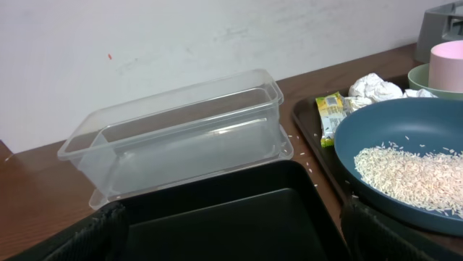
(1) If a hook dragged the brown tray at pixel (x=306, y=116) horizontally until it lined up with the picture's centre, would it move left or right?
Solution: left
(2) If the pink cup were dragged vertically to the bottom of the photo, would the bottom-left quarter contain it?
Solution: no
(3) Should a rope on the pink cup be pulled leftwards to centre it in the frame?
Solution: yes
